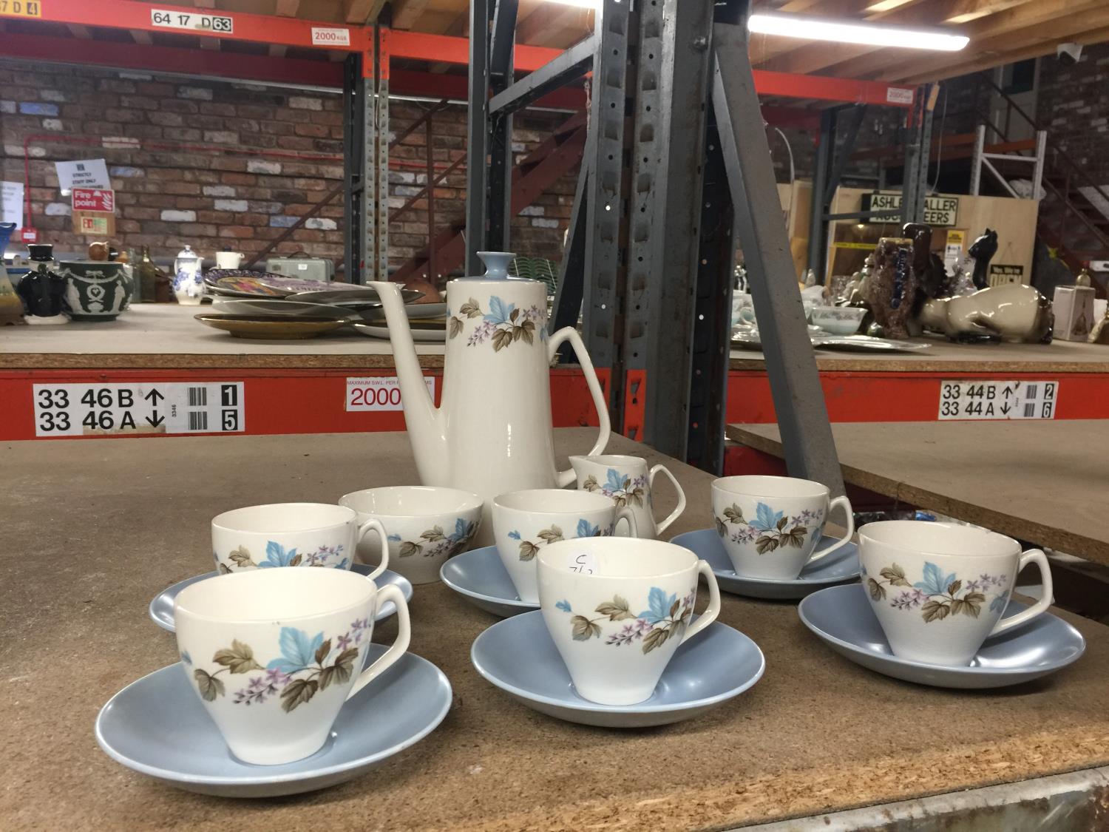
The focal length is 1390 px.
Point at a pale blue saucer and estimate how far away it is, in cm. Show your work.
Pixel: (210, 768)
Edges: (100, 745), (446, 714)
Apparent span = sqrt((446 - 100)^2 + (745 - 714)^2) = 347 px
Real span ≈ 15.5 cm
Depth = focal length * real span / apparent span = 1390 * 15.5 / 347 = 62.1 cm
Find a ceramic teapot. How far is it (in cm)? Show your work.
Pixel: (488, 387)
Edges: (479, 252), (490, 540)
Apparent span = sqrt((490 - 479)^2 + (540 - 252)^2) = 288 px
Real span ≈ 18.6 cm
Depth = focal length * real span / apparent span = 1390 * 18.6 / 288 = 89.8 cm
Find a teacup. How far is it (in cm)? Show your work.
Pixel: (282, 654)
Edges: (195, 689), (404, 603)
Apparent span = sqrt((404 - 195)^2 + (689 - 603)^2) = 226 px
Real span ≈ 9.9 cm
Depth = focal length * real span / apparent span = 1390 * 9.9 / 226 = 60.9 cm
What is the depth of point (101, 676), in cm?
70.0
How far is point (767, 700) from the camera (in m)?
0.687
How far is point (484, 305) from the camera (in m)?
0.888
